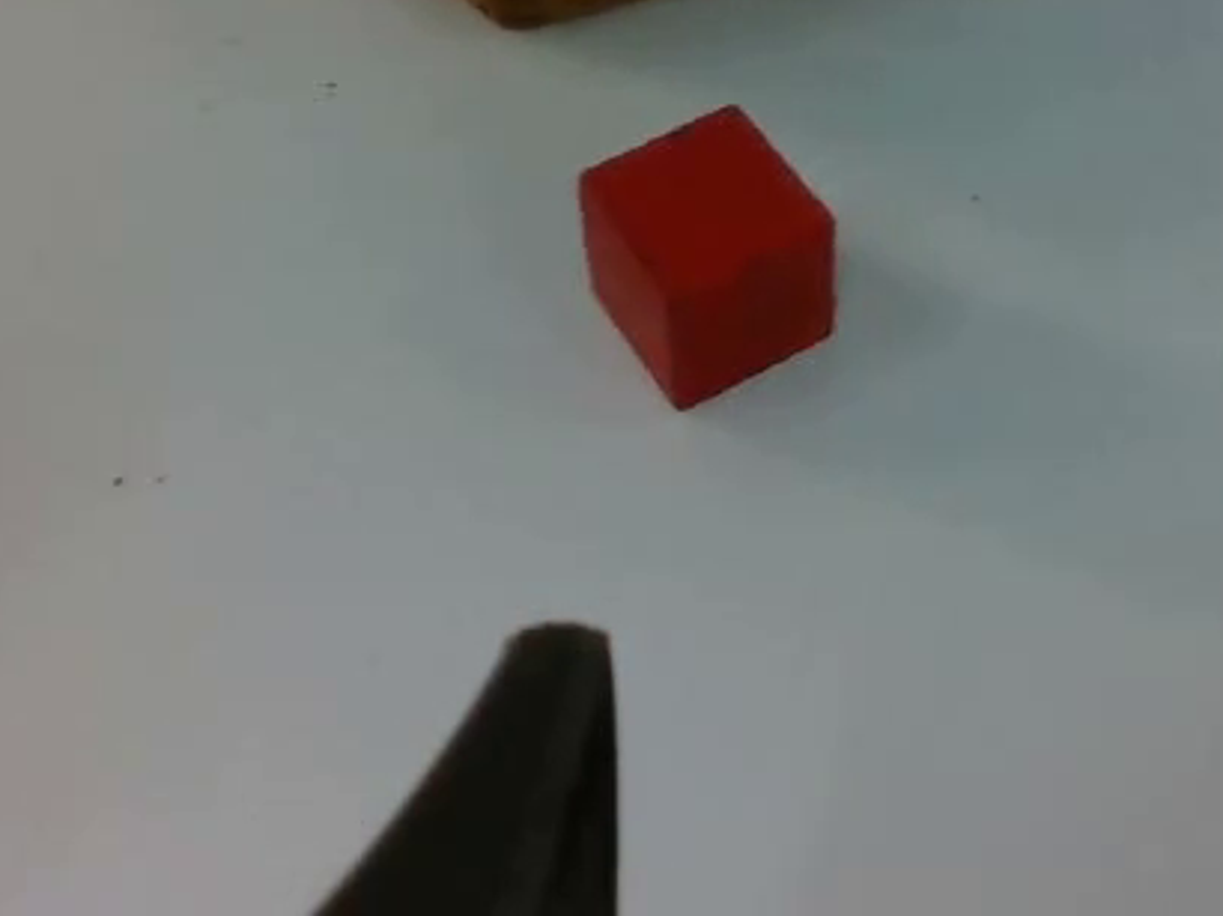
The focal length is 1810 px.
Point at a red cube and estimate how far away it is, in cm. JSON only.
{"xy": [705, 237], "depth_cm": 44.8}
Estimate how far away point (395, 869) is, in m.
0.085
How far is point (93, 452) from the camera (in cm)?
47.8
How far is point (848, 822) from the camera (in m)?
0.401
